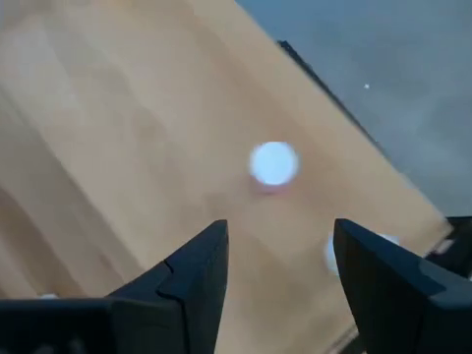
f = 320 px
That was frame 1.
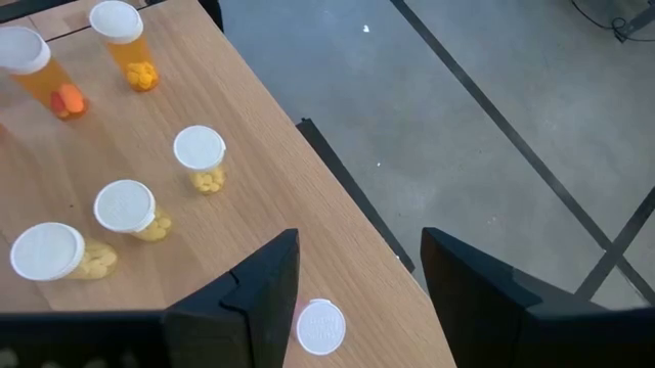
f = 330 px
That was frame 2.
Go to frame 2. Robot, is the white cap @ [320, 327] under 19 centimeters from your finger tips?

yes

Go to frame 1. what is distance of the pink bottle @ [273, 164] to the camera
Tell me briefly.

It's about 18.6 centimeters away.

